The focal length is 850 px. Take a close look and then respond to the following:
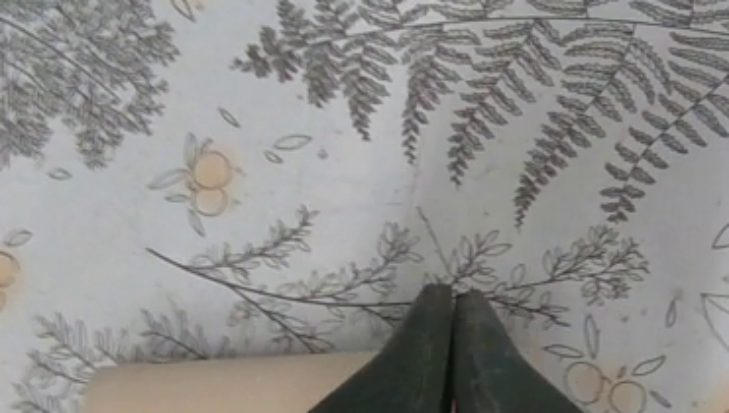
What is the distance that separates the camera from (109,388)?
8.43 inches

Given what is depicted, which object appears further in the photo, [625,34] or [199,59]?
[199,59]

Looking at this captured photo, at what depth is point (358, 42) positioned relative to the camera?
21.7 centimetres

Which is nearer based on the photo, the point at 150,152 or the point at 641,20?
the point at 641,20

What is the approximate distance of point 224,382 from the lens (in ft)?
0.685

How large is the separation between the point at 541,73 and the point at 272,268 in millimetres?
82

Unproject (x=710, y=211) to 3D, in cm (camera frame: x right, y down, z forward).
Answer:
(8.1, 0.1, 19.2)

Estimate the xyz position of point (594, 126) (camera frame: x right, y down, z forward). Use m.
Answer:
(0.056, -0.019, 0.201)

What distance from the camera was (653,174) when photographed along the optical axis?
19.6 centimetres

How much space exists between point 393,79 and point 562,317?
0.235 feet

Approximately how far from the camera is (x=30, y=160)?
0.759 ft

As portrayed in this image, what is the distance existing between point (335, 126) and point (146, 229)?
0.054m

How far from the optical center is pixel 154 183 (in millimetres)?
223

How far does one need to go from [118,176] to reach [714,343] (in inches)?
6.01

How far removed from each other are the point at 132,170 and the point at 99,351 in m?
0.046

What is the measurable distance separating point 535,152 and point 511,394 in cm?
11.8

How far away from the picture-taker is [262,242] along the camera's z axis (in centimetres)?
21.5

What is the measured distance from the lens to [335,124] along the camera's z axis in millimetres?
215

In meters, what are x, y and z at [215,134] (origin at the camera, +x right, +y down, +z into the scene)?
(-0.037, -0.018, 0.221)

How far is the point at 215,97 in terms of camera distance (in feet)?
0.731
